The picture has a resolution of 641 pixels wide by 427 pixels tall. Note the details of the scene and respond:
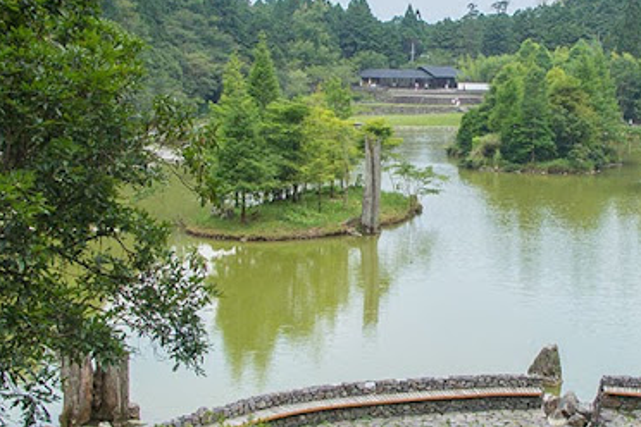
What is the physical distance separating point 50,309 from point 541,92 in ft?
138

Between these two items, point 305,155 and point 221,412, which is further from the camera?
point 305,155

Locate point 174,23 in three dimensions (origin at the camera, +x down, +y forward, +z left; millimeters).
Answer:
(-11730, 62664, 8851)

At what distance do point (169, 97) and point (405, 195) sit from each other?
94.6 ft

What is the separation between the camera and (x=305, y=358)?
54.9 feet

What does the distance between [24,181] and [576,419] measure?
24.8 feet

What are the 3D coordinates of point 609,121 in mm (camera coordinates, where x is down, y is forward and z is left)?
(-4500, 47412, -14053)

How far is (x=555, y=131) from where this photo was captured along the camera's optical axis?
4566 cm

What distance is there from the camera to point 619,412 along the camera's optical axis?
432 inches

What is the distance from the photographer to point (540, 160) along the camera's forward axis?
1777 inches

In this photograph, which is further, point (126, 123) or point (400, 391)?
point (400, 391)

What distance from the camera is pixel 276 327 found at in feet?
61.8

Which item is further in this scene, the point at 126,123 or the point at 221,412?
the point at 221,412

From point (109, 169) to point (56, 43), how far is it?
3.27ft

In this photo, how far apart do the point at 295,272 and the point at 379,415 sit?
13.2 m

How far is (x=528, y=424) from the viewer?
35.4 feet

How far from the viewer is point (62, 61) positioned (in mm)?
5170

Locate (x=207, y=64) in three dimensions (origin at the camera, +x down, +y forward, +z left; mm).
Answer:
(-8530, 58015, 6359)

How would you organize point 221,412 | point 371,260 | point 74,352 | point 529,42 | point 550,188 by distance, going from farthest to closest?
point 529,42
point 550,188
point 371,260
point 221,412
point 74,352

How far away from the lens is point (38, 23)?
225 inches

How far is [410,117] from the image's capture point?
6637 cm

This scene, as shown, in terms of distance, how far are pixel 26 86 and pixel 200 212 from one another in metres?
26.6

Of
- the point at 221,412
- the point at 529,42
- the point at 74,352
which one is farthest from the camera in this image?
the point at 529,42
